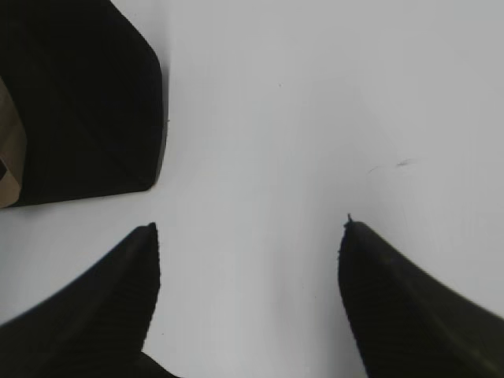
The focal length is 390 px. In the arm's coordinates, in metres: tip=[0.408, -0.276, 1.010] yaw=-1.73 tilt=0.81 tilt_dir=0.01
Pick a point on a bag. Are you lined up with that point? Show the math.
Bag: pixel (87, 110)
Where the gripper would land if lowered vertically: (292, 298)
Error right in the image ≈ -0.140 m
Error up in the image ≈ 0.133 m
Image right, in the arm's axes = (cos(yaw), sin(yaw)) = (cos(-1.73), sin(-1.73)) = (-0.159, -0.987)
Image up, in the arm's axes = (-sin(yaw), cos(yaw)) = (0.987, -0.159)
Move = error right × image right + error up × image up = -0.140 × (-0.159, -0.987) + 0.133 × (0.987, -0.159) = (0.154, 0.117) m
Target = tip + move = (0.408, -0.276) + (0.154, 0.117) = (0.562, -0.159) m
Length of the move = √(0.154² + 0.117²) = 0.193 m
Lined up (within 0.02 m)? 0.193 ≥ 0.02, so no
